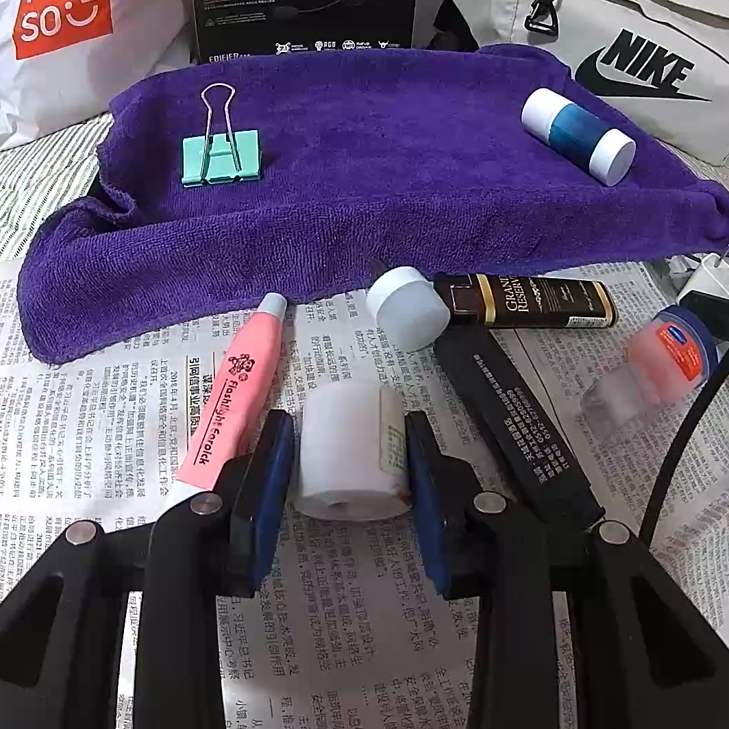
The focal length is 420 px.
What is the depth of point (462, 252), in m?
0.16
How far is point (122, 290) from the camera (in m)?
0.14
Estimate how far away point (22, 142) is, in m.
0.28
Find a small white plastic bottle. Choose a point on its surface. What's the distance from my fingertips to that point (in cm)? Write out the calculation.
Where the fingertips would meet: at (345, 427), depth ≈ 13.1 cm
Small white plastic bottle: at (351, 451), depth ≈ 9.7 cm
Forward = object depth - fingertip depth = 9.7 - 13.1 = -3.4 cm
Right of the fingertips ≈ 0.1 cm
Down from the fingertips ≈ -0.3 cm
Distance = sqrt(forward^2 + right^2 + down^2) = sqrt((-3.4)^2 + 0.1^2 + (-0.3)^2) = 3.4 cm
